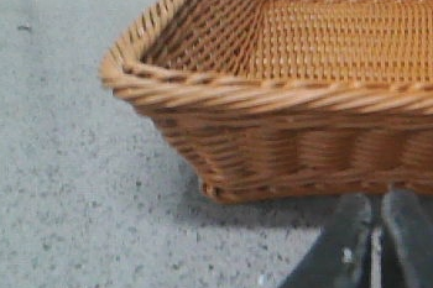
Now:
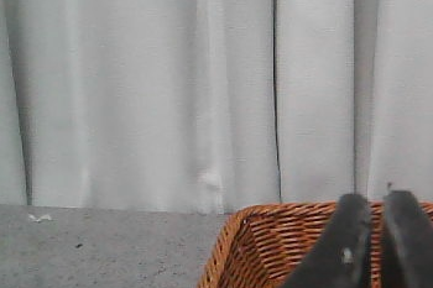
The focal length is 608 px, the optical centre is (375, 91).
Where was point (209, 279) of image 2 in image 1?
out of view
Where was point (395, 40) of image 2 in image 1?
out of view
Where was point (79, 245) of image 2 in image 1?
out of view
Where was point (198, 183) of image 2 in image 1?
out of view
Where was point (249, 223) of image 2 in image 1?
out of view
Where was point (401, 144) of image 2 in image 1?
out of view
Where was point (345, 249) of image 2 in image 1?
on the gripper
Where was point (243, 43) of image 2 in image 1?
out of view
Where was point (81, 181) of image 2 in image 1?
out of view
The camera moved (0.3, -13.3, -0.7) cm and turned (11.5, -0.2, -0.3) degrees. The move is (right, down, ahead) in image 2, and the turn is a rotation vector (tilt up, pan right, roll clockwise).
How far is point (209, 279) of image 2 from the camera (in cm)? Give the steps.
In image 1: out of view, so can't triangulate
Estimated depth: about 42.3 cm
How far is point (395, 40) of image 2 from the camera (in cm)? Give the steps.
In image 1: out of view, so can't triangulate
Estimated depth: about 61.8 cm
